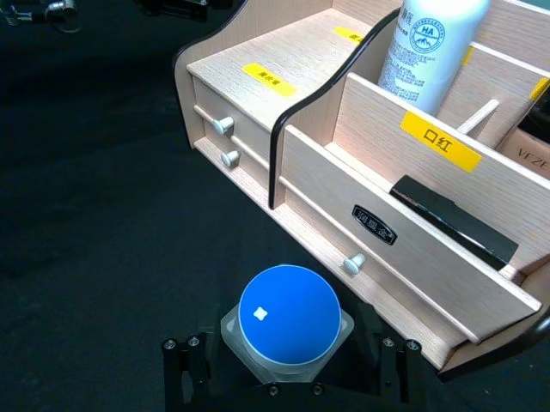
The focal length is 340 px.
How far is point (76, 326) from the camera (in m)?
0.222
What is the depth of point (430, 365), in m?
0.211
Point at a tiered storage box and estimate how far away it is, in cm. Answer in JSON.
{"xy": [284, 146], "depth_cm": 22.2}
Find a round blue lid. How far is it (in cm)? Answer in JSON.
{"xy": [288, 317], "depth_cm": 17.8}
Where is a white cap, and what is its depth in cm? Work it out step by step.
Position in the image: (434, 44)
Opposite edges: (396, 26), (463, 59)
Apparent size = √((463 − 396)² + (59 − 26)²) = 75 px
Real size ≈ 4.4 cm
Depth = focal length × real size / apparent size = 340 × 4.4 / 75 = 19.9 cm
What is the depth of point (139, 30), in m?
0.467
